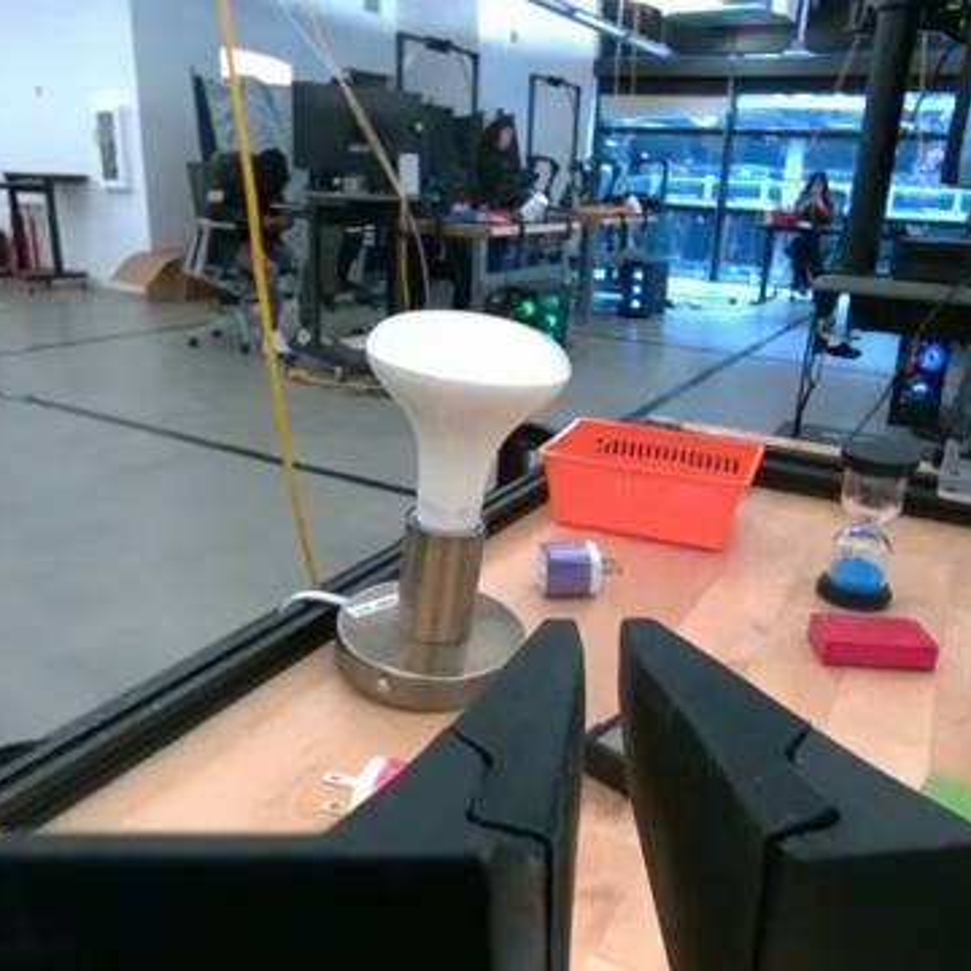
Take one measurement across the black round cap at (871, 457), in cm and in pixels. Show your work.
Physical span ≈ 4.6 cm
Opposite edges: (842, 457), (921, 457)
Apparent span = 921 - 842 = 79 px
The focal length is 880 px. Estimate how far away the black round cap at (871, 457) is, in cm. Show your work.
Depth = focal length · physical span / apparent span = 880 · 4.6 / 79 = 51.2 cm
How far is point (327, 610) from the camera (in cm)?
47.4
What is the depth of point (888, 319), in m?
1.105
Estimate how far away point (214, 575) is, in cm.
227.0
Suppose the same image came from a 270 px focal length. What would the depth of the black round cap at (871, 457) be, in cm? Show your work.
Depth = focal length · physical span / apparent span = 270 · 4.6 / 79 = 15.7 cm
